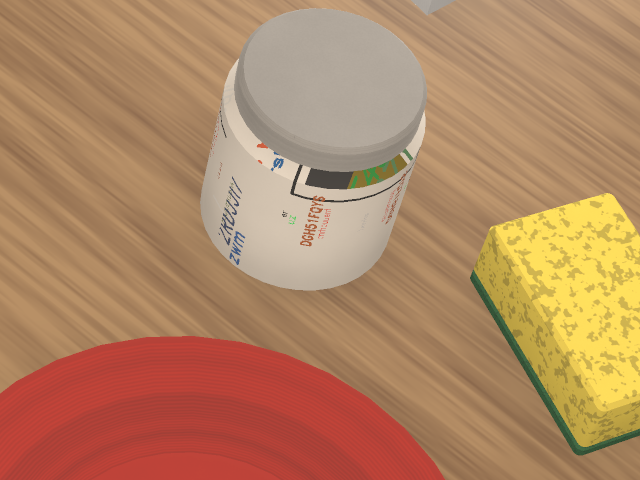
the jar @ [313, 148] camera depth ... 0.811 metres
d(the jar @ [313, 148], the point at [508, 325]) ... 0.133 metres
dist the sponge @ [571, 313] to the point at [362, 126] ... 0.122 metres
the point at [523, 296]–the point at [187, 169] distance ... 0.162 metres
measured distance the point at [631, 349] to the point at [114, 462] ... 0.218 metres
